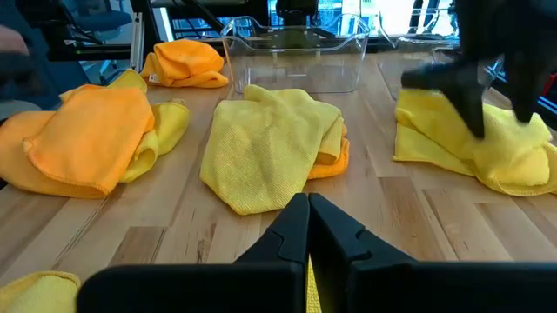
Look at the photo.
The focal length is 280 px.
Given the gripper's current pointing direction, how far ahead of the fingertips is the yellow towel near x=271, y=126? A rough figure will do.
The yellow towel near x=271, y=126 is 9 in ahead.
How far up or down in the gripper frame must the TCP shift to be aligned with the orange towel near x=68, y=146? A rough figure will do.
Go 2 in down.
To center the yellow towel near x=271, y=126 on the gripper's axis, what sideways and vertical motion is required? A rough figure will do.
Move 1 in left and 1 in down.
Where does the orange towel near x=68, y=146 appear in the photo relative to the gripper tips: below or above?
In the photo, the orange towel near x=68, y=146 is above the gripper tips.
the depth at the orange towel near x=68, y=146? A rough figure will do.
The depth is 13 in.
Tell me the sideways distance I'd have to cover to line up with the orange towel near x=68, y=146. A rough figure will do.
About 10 in left.
